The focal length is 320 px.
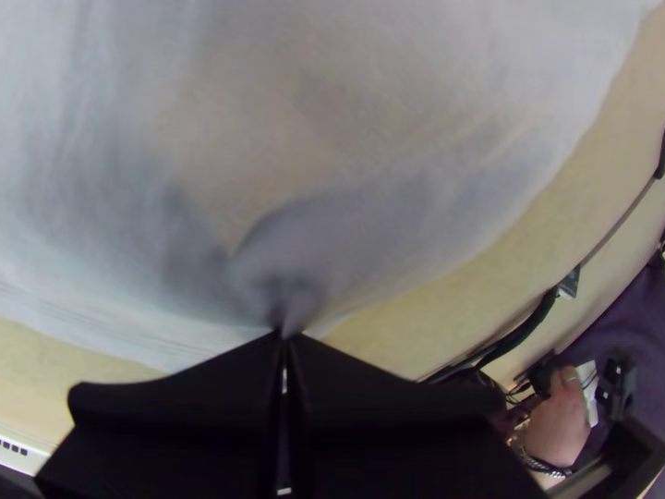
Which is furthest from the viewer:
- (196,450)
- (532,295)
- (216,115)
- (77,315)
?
(532,295)

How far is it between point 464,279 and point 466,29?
101 millimetres

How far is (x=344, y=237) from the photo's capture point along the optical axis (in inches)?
3.74

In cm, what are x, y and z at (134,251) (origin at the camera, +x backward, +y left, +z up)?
(-7.5, 5.4, 0.0)

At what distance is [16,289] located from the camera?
0.220ft

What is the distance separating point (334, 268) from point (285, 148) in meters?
0.045

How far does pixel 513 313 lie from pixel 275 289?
0.162 m

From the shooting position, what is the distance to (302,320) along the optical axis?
0.385 ft

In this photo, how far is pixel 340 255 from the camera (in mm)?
99

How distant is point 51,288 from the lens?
73 millimetres

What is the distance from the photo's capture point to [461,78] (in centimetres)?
7.0

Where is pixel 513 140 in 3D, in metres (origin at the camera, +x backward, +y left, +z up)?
(-0.089, -0.061, 0.035)

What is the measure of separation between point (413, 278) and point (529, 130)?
0.231 ft

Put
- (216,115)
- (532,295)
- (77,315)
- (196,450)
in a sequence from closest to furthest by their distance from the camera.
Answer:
(196,450), (216,115), (77,315), (532,295)

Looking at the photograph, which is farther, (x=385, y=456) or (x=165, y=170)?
(x=165, y=170)

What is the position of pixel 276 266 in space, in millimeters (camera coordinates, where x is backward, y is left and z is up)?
(-95, 17, -5)

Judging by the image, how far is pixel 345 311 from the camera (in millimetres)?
122

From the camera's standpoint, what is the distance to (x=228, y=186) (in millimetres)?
73

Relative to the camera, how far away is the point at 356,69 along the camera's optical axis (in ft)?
0.206

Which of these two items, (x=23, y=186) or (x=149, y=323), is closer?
(x=23, y=186)

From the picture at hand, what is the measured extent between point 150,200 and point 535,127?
0.119 metres

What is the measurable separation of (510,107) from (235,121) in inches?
3.15

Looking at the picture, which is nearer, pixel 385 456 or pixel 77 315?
pixel 385 456
